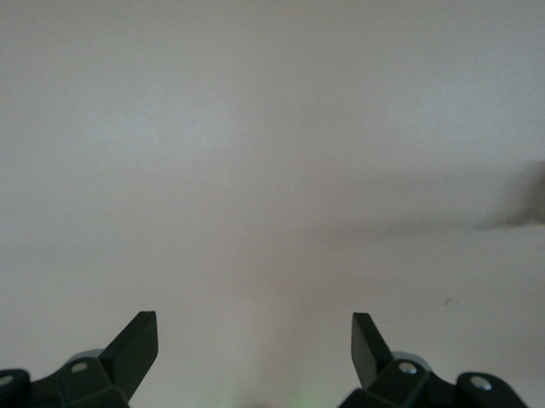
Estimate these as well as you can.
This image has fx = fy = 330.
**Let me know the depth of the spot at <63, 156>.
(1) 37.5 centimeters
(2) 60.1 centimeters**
2

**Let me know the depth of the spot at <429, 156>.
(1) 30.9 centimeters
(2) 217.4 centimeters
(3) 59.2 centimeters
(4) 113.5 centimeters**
3

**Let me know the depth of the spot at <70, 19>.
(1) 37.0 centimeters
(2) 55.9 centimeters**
2

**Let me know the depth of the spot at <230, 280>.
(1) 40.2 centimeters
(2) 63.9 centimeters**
2

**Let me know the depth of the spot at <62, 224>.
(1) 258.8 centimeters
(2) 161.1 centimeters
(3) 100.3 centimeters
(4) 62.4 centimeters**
4

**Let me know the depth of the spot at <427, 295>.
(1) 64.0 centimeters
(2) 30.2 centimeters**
1

